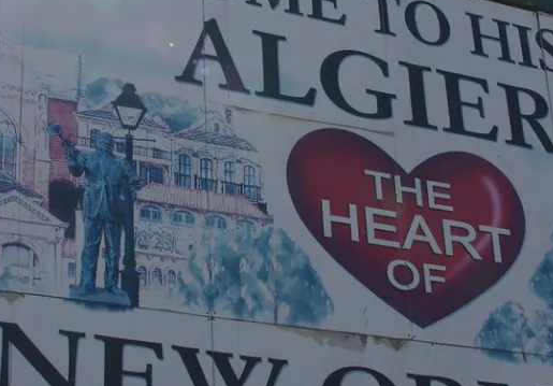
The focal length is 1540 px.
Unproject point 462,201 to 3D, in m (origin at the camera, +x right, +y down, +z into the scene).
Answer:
(1.35, 0.06, 11.18)

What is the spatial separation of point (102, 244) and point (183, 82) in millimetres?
1447

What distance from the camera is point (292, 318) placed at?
996 centimetres

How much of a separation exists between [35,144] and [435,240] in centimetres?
298

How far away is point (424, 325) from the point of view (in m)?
10.4

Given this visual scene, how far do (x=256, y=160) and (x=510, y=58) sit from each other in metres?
2.86

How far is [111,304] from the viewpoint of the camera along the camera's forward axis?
931 cm

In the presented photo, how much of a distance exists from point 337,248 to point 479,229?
4.19 feet

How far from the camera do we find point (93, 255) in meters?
9.40

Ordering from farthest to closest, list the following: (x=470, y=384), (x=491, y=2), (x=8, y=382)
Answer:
1. (x=491, y=2)
2. (x=470, y=384)
3. (x=8, y=382)

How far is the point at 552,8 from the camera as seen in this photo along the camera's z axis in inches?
500

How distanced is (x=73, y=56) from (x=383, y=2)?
113 inches

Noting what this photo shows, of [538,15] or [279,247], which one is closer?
[279,247]

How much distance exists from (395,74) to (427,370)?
241 centimetres

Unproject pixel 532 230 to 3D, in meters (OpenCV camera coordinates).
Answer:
(1.88, 0.28, 11.33)

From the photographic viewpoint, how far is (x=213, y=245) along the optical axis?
9.89 m

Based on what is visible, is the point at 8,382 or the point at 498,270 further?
the point at 498,270

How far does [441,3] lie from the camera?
1213 centimetres

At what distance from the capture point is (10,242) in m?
9.19

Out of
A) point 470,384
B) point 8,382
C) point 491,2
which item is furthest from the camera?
point 491,2

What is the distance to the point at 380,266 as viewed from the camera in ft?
34.4

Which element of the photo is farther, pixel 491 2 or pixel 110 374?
pixel 491 2

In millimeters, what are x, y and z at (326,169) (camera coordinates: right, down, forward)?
(351, -164, 10691)
